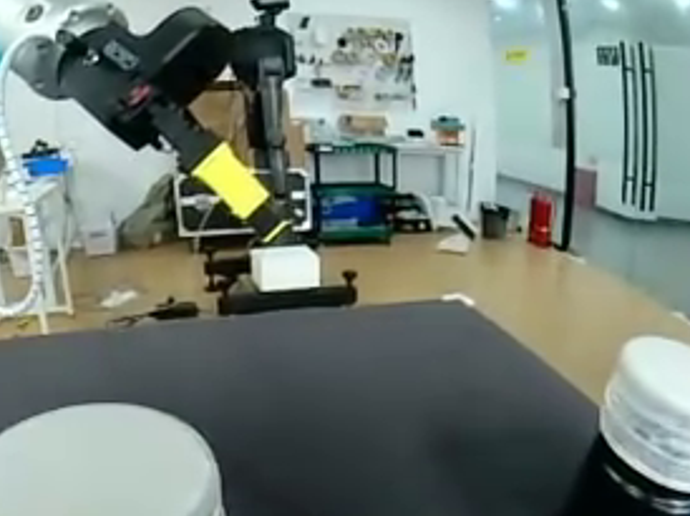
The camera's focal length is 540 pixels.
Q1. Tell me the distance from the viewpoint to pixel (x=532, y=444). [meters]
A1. 0.417 meters

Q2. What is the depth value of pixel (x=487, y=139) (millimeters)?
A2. 5041 millimeters

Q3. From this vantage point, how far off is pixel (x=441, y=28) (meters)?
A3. 4.647 meters

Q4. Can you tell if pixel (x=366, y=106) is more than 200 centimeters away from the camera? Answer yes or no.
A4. yes

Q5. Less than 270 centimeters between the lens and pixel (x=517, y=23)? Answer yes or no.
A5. no

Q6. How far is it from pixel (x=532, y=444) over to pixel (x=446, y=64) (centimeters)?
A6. 482.7 centimeters

